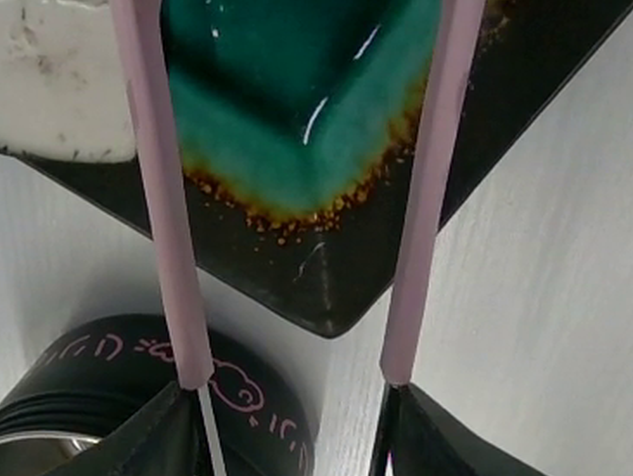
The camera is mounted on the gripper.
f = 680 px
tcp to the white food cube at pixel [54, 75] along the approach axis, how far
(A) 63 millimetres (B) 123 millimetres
A
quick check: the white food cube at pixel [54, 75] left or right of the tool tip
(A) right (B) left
B
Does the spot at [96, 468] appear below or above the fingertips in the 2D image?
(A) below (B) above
A
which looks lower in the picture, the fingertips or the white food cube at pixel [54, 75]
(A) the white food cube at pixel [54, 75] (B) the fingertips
B
